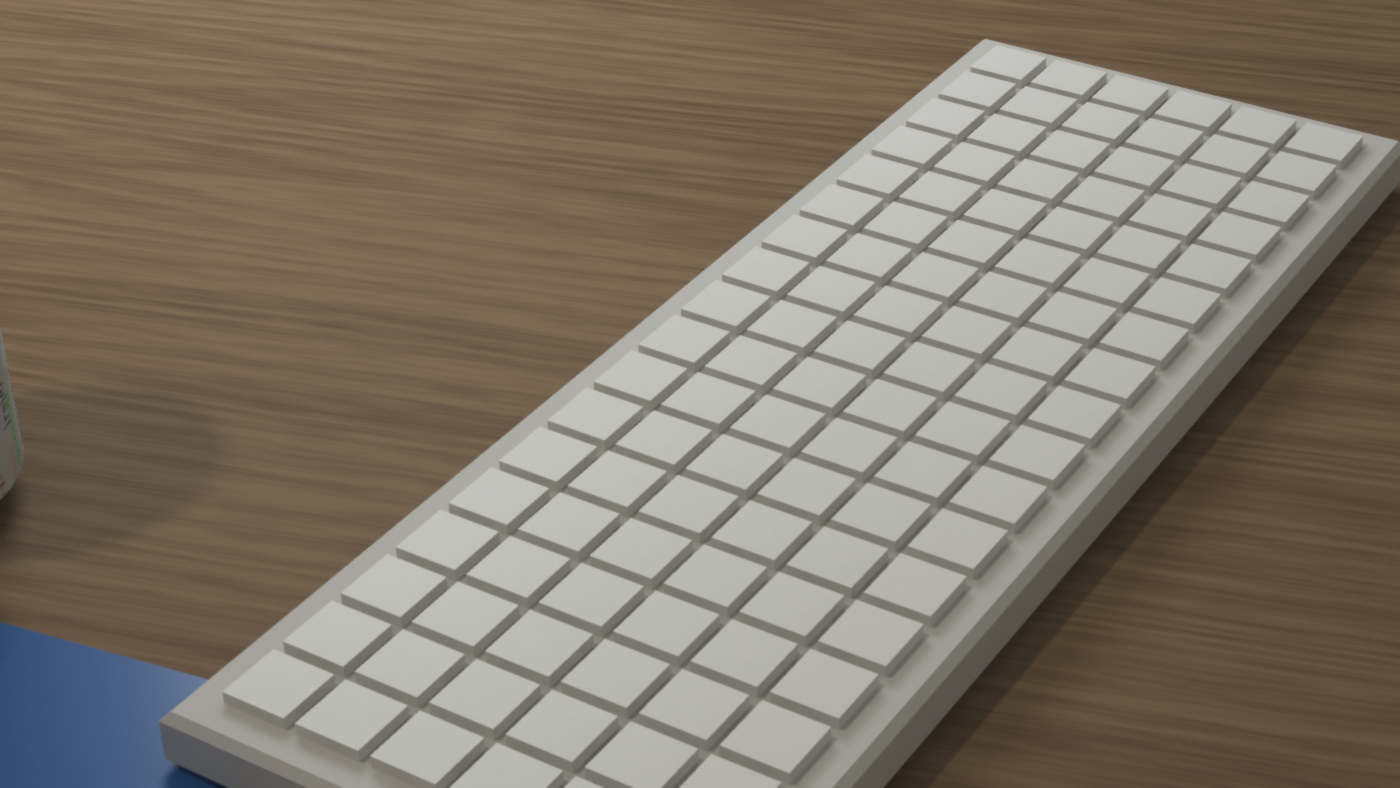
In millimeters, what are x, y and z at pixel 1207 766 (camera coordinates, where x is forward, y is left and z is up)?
(554, -103, -76)

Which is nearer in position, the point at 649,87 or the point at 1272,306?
the point at 1272,306

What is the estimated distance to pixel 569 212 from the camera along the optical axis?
2.460ft

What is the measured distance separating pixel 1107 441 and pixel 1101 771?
0.317ft

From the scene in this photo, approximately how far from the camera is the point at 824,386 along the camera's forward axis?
0.64m

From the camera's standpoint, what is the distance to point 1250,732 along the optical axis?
562mm

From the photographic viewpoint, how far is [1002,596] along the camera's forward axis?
57.6 centimetres

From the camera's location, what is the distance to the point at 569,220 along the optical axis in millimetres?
746

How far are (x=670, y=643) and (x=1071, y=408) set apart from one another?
12.4cm

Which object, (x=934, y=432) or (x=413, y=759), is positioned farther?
(x=934, y=432)

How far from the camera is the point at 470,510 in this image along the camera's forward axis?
601 mm

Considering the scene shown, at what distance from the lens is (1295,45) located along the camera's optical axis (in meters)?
0.82

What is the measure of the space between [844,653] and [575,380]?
0.404 ft

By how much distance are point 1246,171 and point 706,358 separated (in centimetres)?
16.6

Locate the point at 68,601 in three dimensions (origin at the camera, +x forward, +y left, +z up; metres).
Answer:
(0.608, 0.141, -0.046)

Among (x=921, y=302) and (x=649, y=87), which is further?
(x=649, y=87)

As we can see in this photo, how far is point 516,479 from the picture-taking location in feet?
2.00
